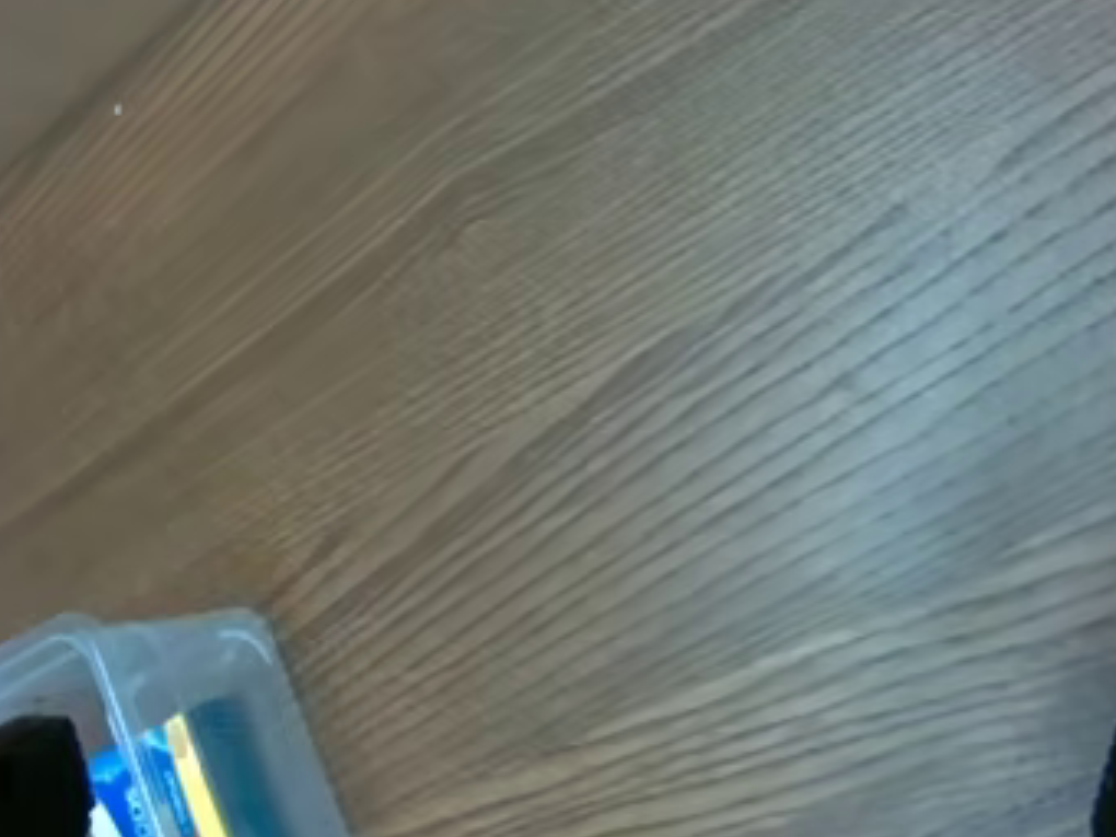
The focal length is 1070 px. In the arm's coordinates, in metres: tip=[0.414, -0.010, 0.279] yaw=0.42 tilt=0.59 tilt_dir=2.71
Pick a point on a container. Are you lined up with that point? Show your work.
Container: at (109, 674)
Spot straight below the gripper: (926, 497)
Error right in the picture ≈ -0.269 m
Error up in the picture ≈ -0.069 m
Picture right, in the arm's axes = (cos(yaw), sin(yaw)) = (cos(0.42), sin(0.42)) = (0.913, 0.408)
Picture up, in the arm's axes = (-sin(yaw), cos(yaw)) = (-0.408, 0.913)
Move = error right × picture right + error up × picture up = -0.269 × (0.913, 0.408) + (-0.069) × (-0.408, 0.913) = (-0.217, -0.173) m
New position = tip + move = (0.414, -0.010) + (-0.217, -0.173) = (0.197, -0.183) m
Distance to move = √((-0.217)² + (-0.173)²) = 0.278 m
Lined up (within 0.02 m)? 0.278 ≥ 0.02, so no
